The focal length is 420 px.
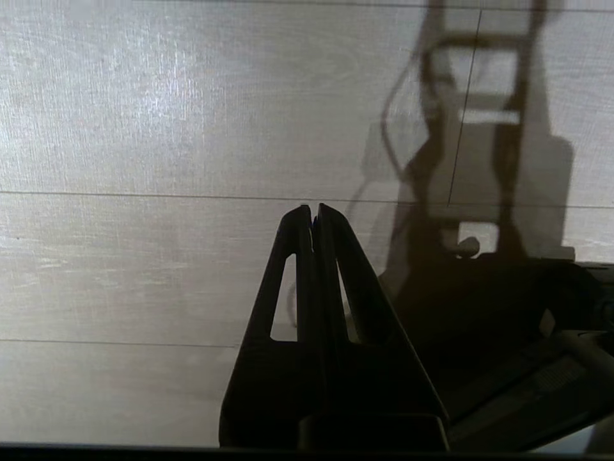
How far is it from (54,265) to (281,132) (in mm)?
313

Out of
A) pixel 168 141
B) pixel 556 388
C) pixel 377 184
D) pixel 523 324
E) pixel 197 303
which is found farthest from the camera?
pixel 523 324

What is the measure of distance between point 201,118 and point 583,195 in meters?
0.428

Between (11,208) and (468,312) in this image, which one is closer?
(11,208)

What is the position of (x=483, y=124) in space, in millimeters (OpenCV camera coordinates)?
(184, -111, 452)

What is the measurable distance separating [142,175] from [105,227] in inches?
3.14

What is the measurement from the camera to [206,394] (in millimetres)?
550

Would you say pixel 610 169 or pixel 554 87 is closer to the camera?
pixel 554 87

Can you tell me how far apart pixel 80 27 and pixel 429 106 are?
360 millimetres

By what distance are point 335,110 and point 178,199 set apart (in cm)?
19.7

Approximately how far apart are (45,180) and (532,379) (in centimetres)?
50.4

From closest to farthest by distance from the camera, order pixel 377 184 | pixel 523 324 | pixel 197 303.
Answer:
pixel 377 184 < pixel 197 303 < pixel 523 324

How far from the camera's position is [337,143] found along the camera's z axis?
1.475 ft

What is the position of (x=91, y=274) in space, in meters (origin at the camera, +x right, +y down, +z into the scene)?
(-0.260, 0.053, 0.483)

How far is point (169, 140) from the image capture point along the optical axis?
1.433 ft

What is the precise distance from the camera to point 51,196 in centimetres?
44.9

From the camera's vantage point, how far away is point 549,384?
0.309 meters

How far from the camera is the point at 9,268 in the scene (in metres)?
0.475

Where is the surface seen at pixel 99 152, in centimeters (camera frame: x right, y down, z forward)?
(-22.6, -8.5, 43.6)

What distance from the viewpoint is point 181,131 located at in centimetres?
43.5

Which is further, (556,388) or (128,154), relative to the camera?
(128,154)

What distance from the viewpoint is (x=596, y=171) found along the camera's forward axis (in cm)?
47.6

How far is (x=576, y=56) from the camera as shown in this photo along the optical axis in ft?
1.426
